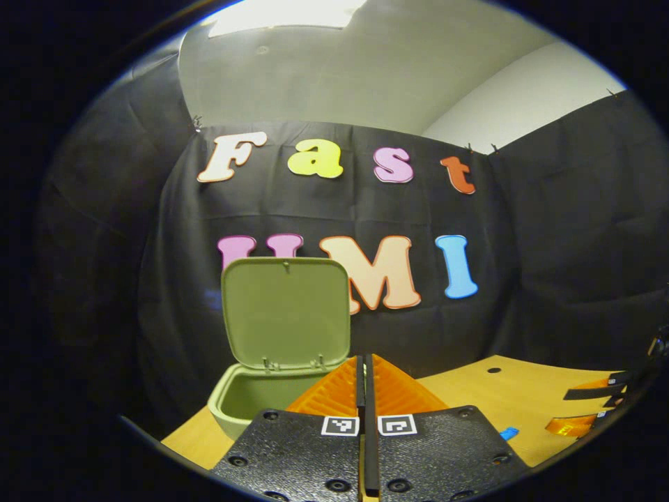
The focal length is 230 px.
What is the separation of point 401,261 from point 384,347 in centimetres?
34.8

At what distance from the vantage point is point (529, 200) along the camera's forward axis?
71.5 centimetres

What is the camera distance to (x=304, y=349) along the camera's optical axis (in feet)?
0.927

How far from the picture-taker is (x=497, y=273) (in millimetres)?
788

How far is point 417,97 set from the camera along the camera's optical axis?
1337 millimetres

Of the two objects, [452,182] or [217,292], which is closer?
[217,292]

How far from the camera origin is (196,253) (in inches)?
26.19

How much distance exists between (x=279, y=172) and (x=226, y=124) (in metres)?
0.501

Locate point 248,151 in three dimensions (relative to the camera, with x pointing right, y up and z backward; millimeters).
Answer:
(-372, 467, -801)

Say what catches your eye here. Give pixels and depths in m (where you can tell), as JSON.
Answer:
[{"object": "blue paper", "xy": [508, 434]}, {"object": "lid", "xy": [286, 312], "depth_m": 0.287}]

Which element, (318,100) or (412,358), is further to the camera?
(318,100)

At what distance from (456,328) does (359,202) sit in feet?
2.185

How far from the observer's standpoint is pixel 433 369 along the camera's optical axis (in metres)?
0.674

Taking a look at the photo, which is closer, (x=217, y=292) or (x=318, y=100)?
(x=217, y=292)

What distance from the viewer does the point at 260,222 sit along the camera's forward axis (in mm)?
723

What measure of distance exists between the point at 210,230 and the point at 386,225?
633 mm

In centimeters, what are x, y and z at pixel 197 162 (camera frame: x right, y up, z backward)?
(-60.4, 43.0, -75.7)

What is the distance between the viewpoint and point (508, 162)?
82.5cm
